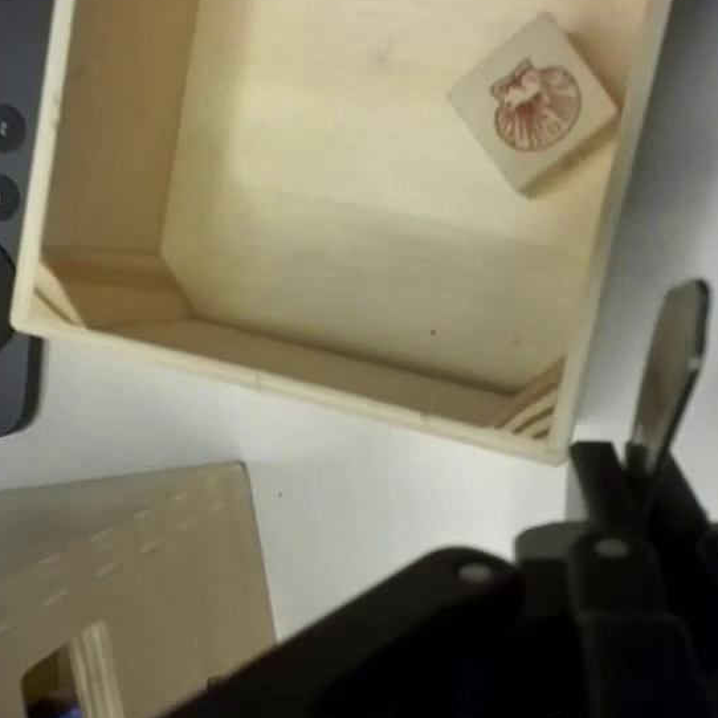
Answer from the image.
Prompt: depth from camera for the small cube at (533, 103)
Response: 225 millimetres

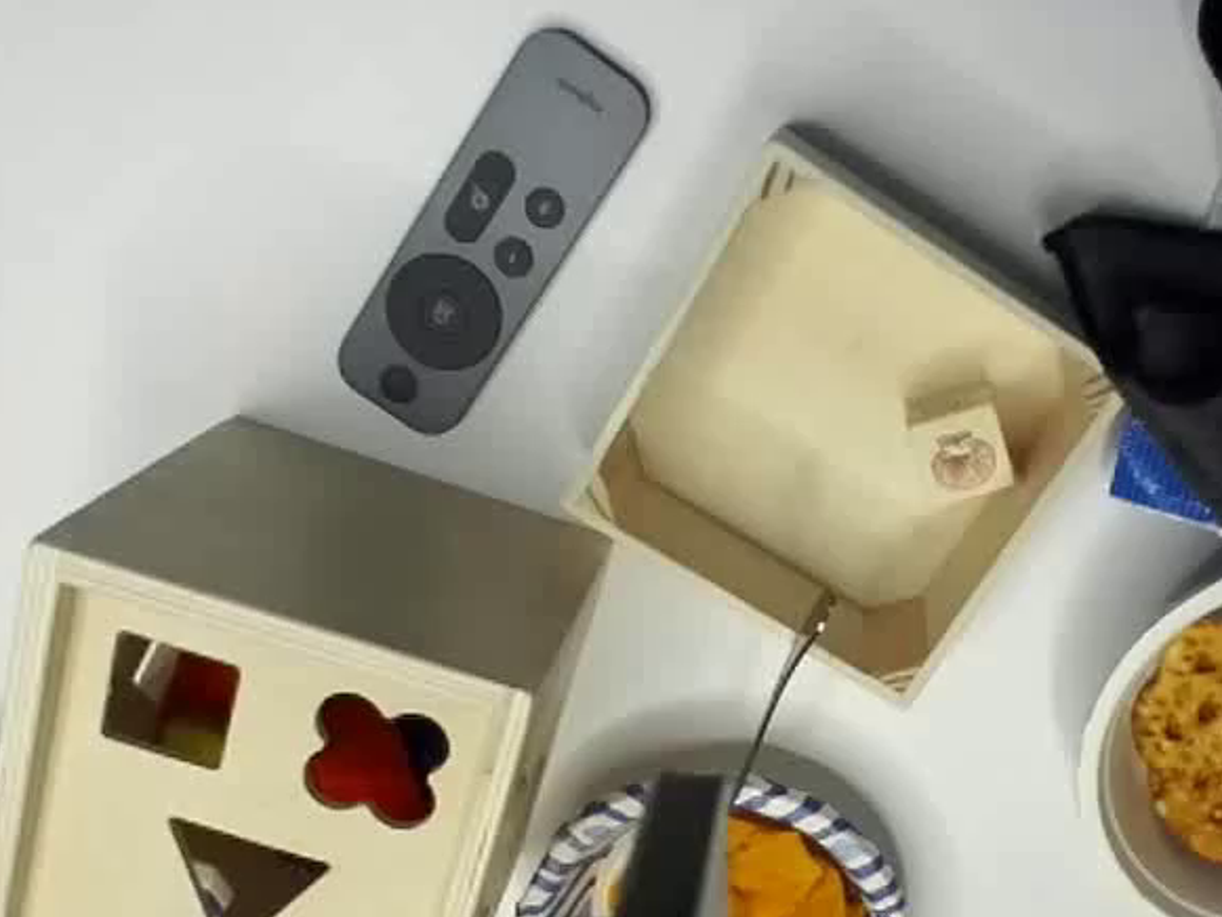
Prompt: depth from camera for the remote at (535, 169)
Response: 501 millimetres

